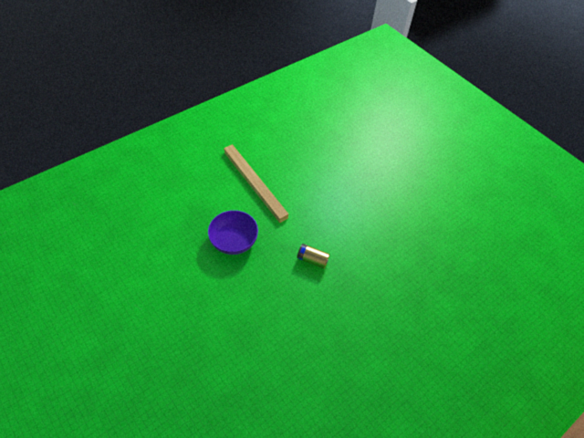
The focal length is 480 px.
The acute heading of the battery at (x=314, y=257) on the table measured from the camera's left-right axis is 23 degrees.
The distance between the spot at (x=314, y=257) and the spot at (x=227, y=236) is 0.192 m.
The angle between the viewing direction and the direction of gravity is 35 degrees.
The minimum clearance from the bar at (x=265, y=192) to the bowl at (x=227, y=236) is 0.057 m.
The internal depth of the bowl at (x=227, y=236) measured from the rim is 0.028 m.
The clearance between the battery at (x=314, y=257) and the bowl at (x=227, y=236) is 0.091 m.
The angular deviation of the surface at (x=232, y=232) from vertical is 90 degrees.
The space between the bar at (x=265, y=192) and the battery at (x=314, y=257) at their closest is 0.082 m.
